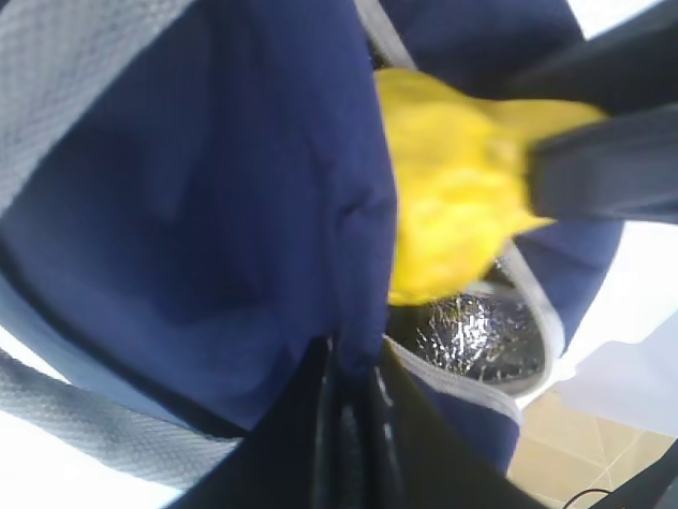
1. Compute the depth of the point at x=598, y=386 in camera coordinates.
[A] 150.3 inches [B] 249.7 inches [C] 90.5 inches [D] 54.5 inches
[D]
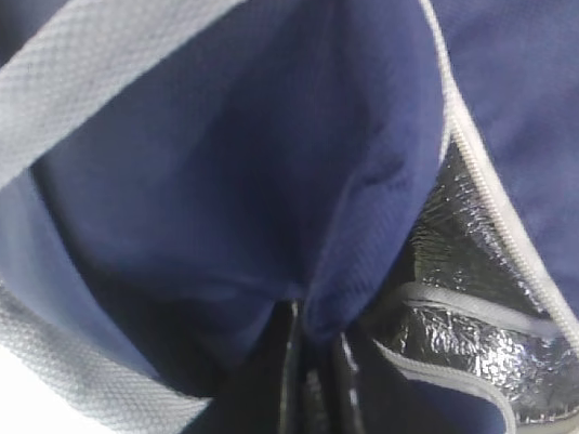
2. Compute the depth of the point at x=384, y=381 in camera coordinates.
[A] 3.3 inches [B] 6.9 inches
[A]
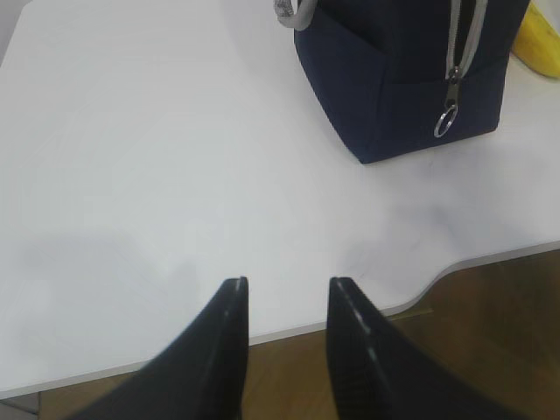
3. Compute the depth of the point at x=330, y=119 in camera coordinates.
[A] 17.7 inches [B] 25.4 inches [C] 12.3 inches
[A]
